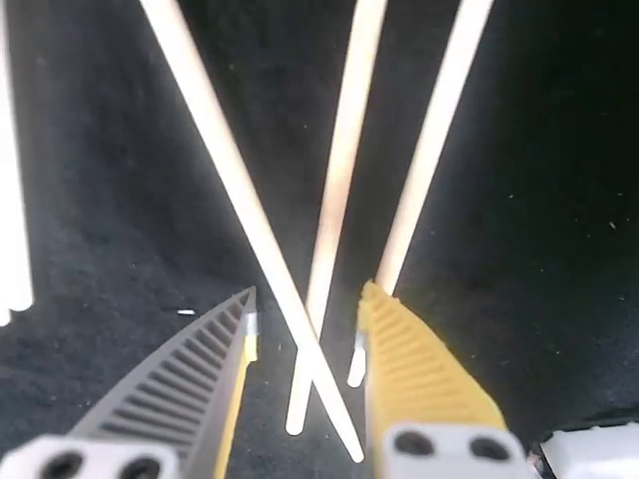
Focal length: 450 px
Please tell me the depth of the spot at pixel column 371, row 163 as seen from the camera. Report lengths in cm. 11.5 cm
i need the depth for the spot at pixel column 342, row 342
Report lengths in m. 0.145 m
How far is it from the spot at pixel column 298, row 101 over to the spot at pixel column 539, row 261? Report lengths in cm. 8.6 cm
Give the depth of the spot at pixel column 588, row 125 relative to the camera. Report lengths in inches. 4.5 in
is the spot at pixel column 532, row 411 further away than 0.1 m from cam yes
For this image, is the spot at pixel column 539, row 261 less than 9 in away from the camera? yes
